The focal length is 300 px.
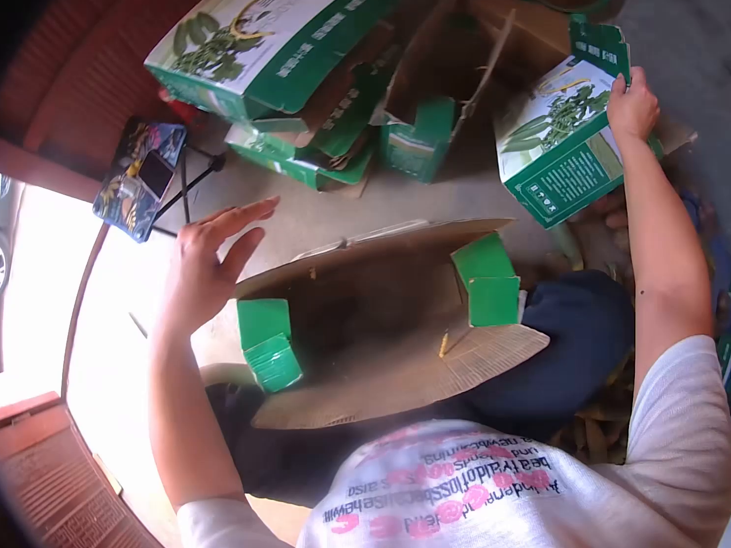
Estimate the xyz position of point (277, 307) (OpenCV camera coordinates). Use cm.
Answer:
(-11.5, 4.3, 37.8)

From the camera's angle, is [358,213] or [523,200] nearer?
[523,200]

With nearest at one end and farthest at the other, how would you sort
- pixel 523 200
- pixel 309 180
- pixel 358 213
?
pixel 523 200
pixel 309 180
pixel 358 213

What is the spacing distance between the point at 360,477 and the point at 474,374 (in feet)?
0.529

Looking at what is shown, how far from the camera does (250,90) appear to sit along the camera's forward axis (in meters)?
0.348

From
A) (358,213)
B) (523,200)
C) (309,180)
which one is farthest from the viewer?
(358,213)

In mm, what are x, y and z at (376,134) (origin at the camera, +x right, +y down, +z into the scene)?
(15, -313, 633)

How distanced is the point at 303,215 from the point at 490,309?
1.725 feet

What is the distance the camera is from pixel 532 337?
0.975 ft

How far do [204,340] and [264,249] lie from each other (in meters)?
0.298

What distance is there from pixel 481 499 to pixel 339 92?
62.5 cm

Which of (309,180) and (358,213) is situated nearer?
(309,180)

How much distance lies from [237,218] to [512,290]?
1.079ft

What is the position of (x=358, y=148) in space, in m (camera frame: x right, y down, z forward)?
(-0.022, -0.266, 0.612)

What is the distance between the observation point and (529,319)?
347 mm

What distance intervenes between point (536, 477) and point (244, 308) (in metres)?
0.374

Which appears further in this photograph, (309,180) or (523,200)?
(309,180)

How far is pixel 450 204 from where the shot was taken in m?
0.745

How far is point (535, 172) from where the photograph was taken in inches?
15.43

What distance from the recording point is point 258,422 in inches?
11.05

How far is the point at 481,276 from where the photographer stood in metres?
0.359

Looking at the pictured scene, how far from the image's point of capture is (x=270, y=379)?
36.2cm

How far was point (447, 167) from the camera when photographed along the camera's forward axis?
72.9cm
